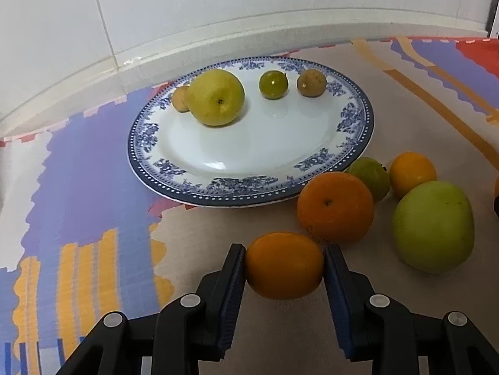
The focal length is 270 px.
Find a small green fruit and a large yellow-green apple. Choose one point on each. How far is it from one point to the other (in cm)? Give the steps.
Small green fruit: pixel (368, 169), depth ≈ 15.6 cm
Large yellow-green apple: pixel (433, 218), depth ≈ 11.1 cm
Difference across the image ≈ 3.2 cm
Depth difference = 15.6 - 11.1 = 4.5 cm
Straight-line distance = √(difference across the image² + depth difference²) = √(3.2² + 4.5²) = 5.5 cm
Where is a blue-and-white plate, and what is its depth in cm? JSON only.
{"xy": [262, 158], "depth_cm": 19.7}
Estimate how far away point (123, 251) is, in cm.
14.9
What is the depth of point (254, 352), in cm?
11.2
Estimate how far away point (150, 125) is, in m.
0.220
